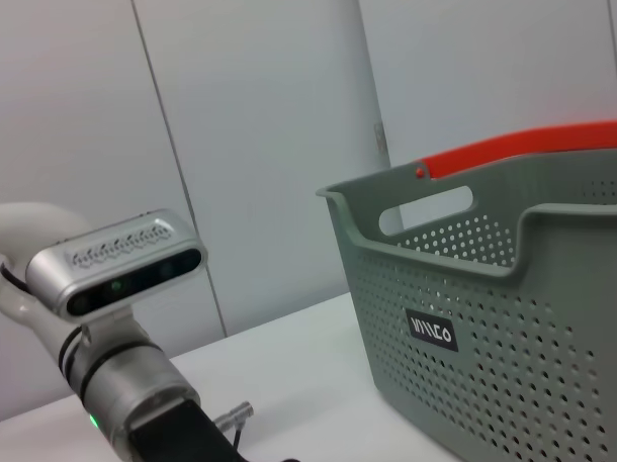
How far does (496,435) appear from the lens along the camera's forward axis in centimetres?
38.1

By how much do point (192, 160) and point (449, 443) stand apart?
1.769 ft

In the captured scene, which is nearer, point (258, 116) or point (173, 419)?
point (173, 419)

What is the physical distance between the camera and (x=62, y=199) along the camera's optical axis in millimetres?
787

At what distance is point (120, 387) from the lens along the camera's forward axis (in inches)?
16.21

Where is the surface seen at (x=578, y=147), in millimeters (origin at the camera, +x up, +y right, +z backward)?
(79, 254, -581)

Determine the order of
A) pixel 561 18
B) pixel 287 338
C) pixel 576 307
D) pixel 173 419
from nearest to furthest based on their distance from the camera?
1. pixel 576 307
2. pixel 173 419
3. pixel 561 18
4. pixel 287 338

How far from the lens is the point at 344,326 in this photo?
76.4cm

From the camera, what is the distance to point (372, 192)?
585 mm

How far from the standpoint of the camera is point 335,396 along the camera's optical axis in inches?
23.06

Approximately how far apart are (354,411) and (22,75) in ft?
1.833

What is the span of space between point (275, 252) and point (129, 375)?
1.638ft

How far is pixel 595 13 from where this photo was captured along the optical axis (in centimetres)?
54.9

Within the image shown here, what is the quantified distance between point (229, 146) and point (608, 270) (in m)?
0.653

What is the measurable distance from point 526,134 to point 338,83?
13.86 inches

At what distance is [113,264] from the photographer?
0.392 m

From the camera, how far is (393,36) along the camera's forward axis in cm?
83.0

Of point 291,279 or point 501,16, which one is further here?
point 291,279

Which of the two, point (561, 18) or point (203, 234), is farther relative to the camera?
point (203, 234)

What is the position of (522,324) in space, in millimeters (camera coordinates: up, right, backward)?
(-50, 114, -329)

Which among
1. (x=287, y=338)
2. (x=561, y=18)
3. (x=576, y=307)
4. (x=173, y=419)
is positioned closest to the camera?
(x=576, y=307)

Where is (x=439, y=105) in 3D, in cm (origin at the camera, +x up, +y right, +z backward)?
(16.1, 16.8, -78.6)

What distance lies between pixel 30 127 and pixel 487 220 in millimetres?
553
